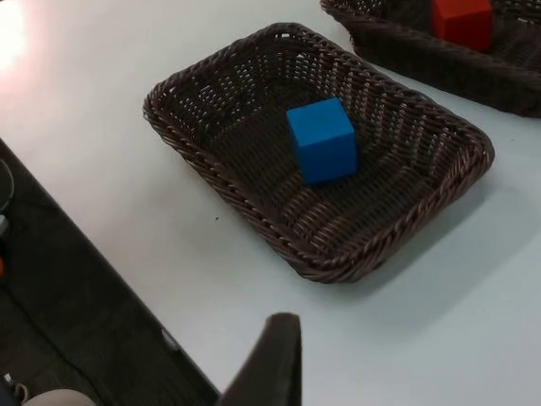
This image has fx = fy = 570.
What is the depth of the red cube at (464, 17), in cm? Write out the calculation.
Actual size ~ 5.8 cm
Opposite edges: (432, 17), (491, 17)
Size in the image = 491 - 432 = 59 px
Distance = focal length * actual size / size in the image = 570 * 5.8 / 59 = 56.0 cm
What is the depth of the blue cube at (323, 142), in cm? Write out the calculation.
Actual size ~ 6.9 cm
Opposite edges: (314, 103), (333, 179)
Size in the image = sqrt((333 - 314)**2 + (179 - 103)**2) = 78 px
Distance = focal length * actual size / size in the image = 570 * 6.9 / 78 = 50.4 cm
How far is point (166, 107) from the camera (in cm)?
55.7
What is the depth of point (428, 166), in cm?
50.3
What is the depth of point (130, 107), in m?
0.644
